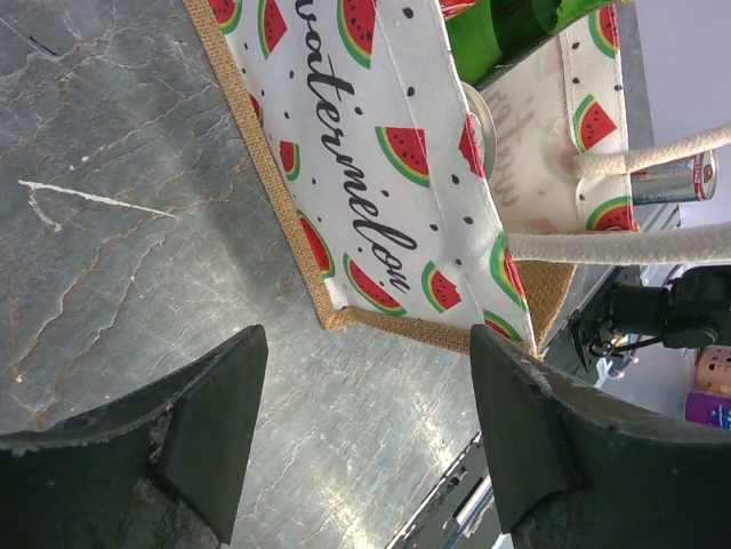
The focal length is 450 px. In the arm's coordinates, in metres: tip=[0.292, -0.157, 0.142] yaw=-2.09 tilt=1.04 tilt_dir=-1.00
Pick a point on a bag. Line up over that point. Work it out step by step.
Bag: at (400, 233)
Spot straight below the gripper: (219, 305)
Error right in the picture ~ 0.050 m
Error up in the picture ~ 0.038 m
Picture right, in the arm's axes = (cos(yaw), sin(yaw)) = (cos(-2.09), sin(-2.09)) = (-0.496, -0.868)
Picture up, in the arm's axes = (-sin(yaw), cos(yaw)) = (0.868, -0.496)
Move = error right * picture right + error up * picture up = 0.050 * (-0.496, -0.868) + 0.038 * (0.868, -0.496) = (0.008, -0.062) m
Goal = tip + move = (0.292, -0.157) + (0.008, -0.062) = (0.300, -0.219) m
Length of the move = sqrt(0.008**2 + (-0.062)**2) = 0.063 m
Lined up to begin with (within 0.02 m)? 0.063 >= 0.02, so no
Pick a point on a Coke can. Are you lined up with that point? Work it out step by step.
Coke can: at (687, 180)
Spot straight below the gripper: (219, 305)
Error right in the picture ~ 0.411 m
Error up in the picture ~ 0.105 m
Picture right, in the arm's axes = (cos(yaw), sin(yaw)) = (cos(-2.09), sin(-2.09)) = (-0.496, -0.868)
Picture up, in the arm's axes = (-sin(yaw), cos(yaw)) = (0.868, -0.496)
Move = error right * picture right + error up * picture up = 0.411 * (-0.496, -0.868) + 0.105 * (0.868, -0.496) = (-0.113, -0.409) m
Goal = tip + move = (0.292, -0.157) + (-0.113, -0.409) = (0.179, -0.566) m
Length of the move = sqrt((-0.113)**2 + (-0.409)**2) = 0.424 m
Lined up (within 0.02 m)? 0.424 >= 0.02, so no
